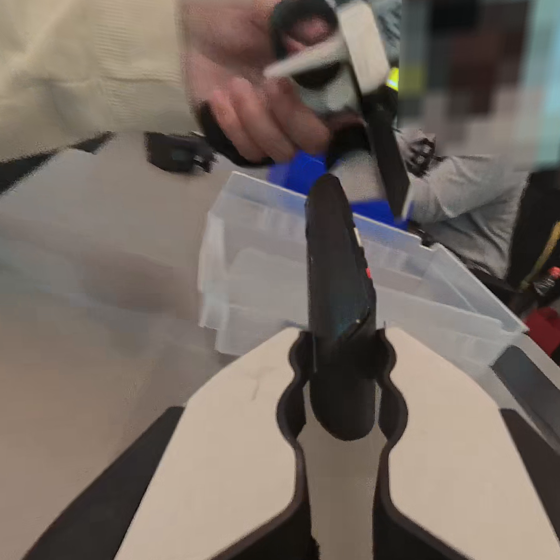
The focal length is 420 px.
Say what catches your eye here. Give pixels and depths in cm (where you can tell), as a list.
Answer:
- seated person [458, 199]: 115.4 cm
- remote [335, 276]: 13.5 cm
- clear plastic bin [414, 297]

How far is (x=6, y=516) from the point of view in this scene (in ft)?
0.66

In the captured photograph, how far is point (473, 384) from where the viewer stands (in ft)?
0.30

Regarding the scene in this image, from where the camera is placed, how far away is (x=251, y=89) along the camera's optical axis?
297mm

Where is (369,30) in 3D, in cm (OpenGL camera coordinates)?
(4.4, 11.0, -21.8)

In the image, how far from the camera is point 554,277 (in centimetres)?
141.4

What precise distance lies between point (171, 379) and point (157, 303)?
10.6cm

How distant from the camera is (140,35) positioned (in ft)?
1.04

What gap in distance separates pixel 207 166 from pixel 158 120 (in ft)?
2.08

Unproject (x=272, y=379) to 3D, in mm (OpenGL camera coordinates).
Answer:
(-1, -25, -101)

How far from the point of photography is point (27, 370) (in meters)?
0.29

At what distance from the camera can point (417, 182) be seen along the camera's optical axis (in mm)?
1172

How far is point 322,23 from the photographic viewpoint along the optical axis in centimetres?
25.2
